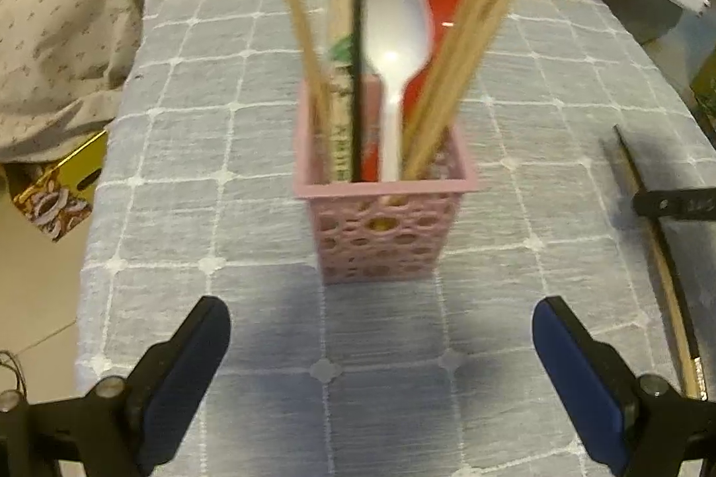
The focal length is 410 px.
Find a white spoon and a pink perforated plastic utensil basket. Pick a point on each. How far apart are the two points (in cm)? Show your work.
White spoon: pixel (398, 28), depth ≈ 18.7 cm
Pink perforated plastic utensil basket: pixel (373, 231), depth ≈ 19.3 cm
Difference across the image ≈ 9.9 cm
Depth difference = 19.3 − 18.7 = 0.6 cm
Straight-line distance = √(difference across the image² + depth difference²) = √(9.9² + 0.6²) = 9.9 cm
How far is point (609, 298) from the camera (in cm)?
24.3
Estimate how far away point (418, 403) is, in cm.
20.3
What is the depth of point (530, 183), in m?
0.294
